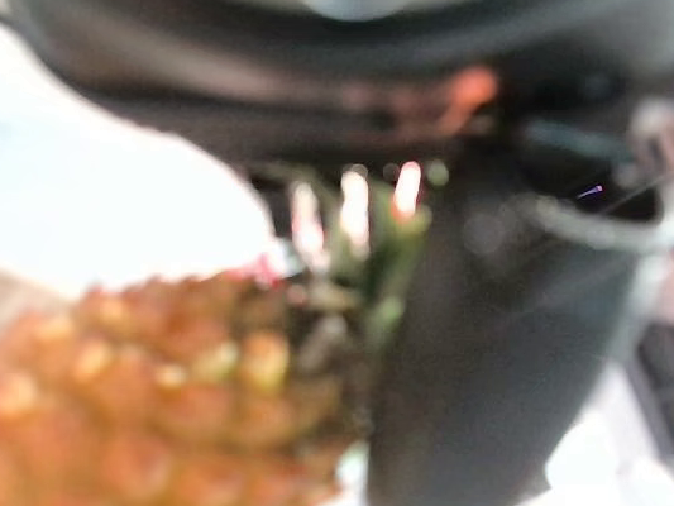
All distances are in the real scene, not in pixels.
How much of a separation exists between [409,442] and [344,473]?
4.5 cm

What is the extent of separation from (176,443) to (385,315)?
0.062 meters

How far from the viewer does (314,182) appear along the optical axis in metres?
0.094

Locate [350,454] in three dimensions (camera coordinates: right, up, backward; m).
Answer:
(0.004, -0.056, -0.102)

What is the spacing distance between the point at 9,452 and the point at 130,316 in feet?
0.133

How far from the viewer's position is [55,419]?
94 mm

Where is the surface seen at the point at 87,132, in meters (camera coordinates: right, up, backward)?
(-0.147, 0.071, -0.244)

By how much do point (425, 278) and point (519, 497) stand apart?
4.6 centimetres

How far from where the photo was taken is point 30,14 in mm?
54

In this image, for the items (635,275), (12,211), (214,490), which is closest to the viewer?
(635,275)

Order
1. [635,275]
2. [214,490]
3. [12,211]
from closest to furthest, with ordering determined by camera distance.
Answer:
1. [635,275]
2. [214,490]
3. [12,211]

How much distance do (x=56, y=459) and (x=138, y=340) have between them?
0.032 m

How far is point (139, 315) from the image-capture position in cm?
11.5

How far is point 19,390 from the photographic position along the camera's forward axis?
0.317ft

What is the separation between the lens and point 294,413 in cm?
10.3

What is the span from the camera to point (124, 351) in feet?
0.346

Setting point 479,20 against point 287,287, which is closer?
point 479,20

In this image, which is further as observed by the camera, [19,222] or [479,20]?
[19,222]

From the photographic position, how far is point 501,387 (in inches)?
2.23

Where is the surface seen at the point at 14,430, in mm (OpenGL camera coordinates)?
(-76, -42, -91)

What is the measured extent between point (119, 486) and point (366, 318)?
0.071m

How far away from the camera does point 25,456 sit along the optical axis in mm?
89

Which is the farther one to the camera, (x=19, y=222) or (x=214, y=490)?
(x=19, y=222)
